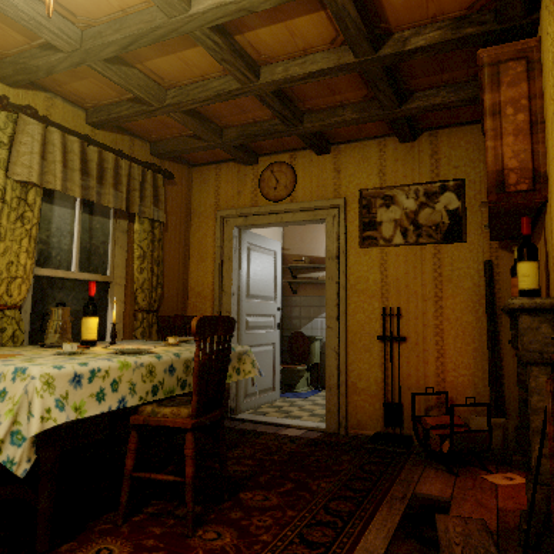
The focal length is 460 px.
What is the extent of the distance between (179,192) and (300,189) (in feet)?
4.71

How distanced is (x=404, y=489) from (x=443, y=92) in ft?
9.61

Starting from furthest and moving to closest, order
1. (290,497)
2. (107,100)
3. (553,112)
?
(107,100), (290,497), (553,112)

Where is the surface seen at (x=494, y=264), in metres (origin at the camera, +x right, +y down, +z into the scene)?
(1.90, -0.11, 4.01)

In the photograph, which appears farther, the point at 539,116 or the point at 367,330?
the point at 367,330

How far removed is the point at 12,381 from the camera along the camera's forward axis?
200 cm

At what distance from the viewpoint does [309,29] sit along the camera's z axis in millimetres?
2847

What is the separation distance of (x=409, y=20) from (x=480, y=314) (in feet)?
8.14

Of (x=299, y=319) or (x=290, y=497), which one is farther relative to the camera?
(x=299, y=319)

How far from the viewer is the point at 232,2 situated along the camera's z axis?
95.4 inches

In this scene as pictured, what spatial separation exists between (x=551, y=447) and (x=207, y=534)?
1654 mm

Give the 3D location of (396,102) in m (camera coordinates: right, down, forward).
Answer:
(0.94, -1.39, 3.58)

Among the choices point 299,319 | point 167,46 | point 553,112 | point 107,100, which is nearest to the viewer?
point 553,112

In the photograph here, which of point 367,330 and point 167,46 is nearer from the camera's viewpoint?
point 167,46

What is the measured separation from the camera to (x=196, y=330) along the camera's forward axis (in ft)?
7.73

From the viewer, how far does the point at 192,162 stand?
539 cm

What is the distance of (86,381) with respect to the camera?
2.22 m

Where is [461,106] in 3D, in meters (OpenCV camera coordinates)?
(1.48, -1.37, 3.62)

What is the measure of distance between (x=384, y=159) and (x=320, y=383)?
4061mm

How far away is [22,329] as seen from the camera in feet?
10.8

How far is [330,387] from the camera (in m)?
4.53

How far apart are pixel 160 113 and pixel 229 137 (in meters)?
0.78

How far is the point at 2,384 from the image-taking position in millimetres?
2009
